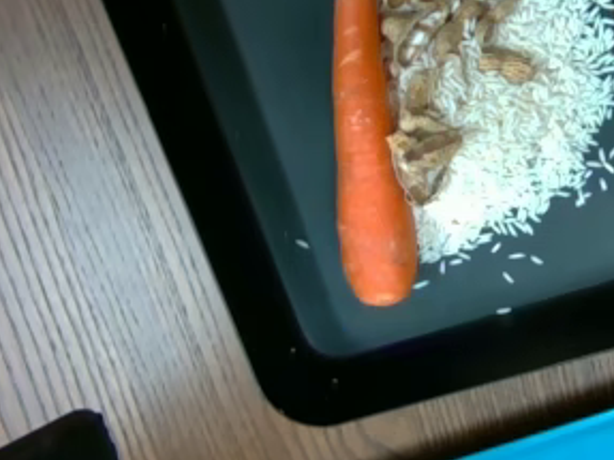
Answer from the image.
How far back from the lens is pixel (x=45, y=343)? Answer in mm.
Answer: 348 millimetres
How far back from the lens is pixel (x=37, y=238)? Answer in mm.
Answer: 334 millimetres
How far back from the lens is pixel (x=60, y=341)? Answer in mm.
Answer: 346 millimetres
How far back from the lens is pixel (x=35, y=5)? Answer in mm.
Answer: 305 millimetres
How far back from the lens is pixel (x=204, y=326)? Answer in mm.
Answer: 329 millimetres
